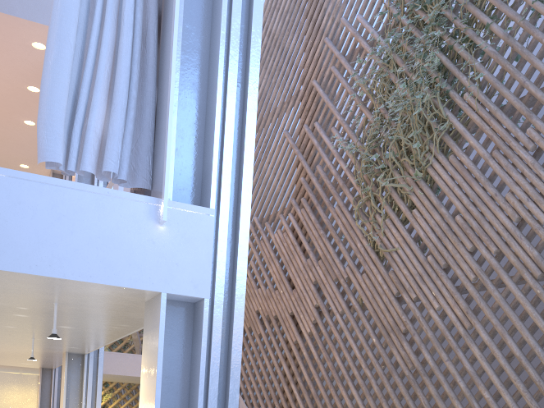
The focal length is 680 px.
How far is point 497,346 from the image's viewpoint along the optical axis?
9.50ft

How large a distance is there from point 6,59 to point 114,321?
2199 millimetres

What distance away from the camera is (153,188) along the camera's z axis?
1.43m

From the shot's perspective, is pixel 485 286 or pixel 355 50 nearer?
pixel 485 286

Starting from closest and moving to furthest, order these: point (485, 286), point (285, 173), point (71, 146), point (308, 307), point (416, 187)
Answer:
point (71, 146) → point (485, 286) → point (416, 187) → point (308, 307) → point (285, 173)

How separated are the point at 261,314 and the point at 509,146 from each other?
2.29m

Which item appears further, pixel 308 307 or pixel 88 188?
pixel 308 307

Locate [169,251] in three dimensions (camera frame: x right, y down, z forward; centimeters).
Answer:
(-18, 9, 127)

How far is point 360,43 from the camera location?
4.40 metres

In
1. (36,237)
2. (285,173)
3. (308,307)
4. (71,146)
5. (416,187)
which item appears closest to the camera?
(36,237)

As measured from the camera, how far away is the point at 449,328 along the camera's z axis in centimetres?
321

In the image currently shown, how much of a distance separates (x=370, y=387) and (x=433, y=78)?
1.57m

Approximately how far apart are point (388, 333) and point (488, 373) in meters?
0.79

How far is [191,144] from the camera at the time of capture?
4.63 feet

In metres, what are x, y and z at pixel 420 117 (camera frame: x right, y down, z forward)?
(0.74, -0.40, 3.67)

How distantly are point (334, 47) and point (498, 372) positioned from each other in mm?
2501

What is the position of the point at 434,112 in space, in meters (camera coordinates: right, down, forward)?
(0.81, -0.43, 3.67)

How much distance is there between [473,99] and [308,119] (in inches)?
66.8

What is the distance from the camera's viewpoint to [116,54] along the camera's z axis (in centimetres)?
148

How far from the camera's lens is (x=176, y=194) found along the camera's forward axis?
1.37 metres

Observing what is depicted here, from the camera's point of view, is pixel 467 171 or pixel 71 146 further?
pixel 467 171

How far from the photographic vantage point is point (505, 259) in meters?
4.91

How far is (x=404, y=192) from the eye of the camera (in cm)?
366
